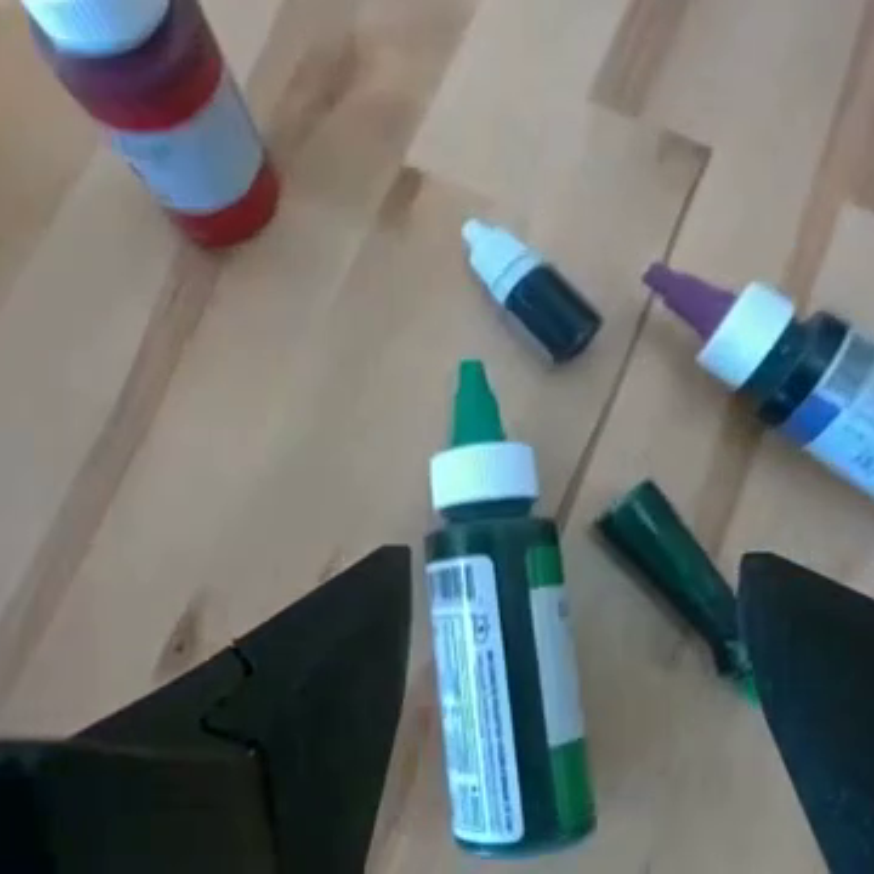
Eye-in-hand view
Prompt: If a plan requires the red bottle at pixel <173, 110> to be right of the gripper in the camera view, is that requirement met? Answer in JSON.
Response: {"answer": "no"}

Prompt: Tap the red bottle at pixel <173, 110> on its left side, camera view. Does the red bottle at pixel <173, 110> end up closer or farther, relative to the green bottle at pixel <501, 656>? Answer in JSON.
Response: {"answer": "closer"}

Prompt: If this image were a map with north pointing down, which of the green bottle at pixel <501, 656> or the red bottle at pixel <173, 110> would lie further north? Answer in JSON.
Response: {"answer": "the green bottle"}

